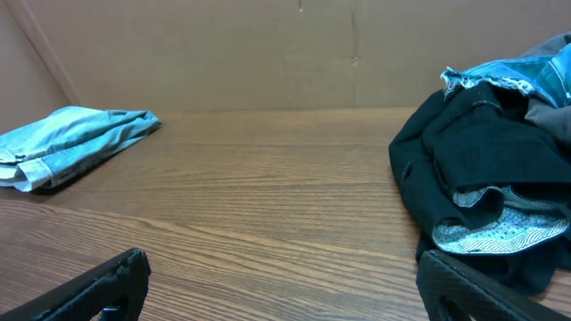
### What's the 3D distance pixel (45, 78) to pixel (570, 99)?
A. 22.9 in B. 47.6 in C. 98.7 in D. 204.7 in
B

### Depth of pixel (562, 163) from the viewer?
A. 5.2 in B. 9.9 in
B

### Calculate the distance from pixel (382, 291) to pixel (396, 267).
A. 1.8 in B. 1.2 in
B

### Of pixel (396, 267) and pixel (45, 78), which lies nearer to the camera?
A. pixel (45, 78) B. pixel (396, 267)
B

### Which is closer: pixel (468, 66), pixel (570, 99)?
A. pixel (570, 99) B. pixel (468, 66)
A

